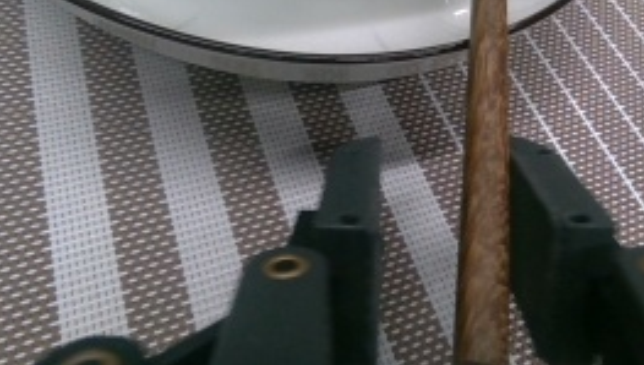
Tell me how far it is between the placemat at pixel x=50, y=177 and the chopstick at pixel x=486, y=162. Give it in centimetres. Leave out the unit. 9.1
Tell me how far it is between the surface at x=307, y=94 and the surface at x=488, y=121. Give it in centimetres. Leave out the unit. 6.5
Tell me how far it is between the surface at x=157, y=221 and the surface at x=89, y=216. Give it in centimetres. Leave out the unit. 1.3
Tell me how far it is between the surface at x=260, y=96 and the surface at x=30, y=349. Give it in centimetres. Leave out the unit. 6.9
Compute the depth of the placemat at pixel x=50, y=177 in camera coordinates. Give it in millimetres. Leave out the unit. 118
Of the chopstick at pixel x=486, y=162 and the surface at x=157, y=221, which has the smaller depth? chopstick at pixel x=486, y=162
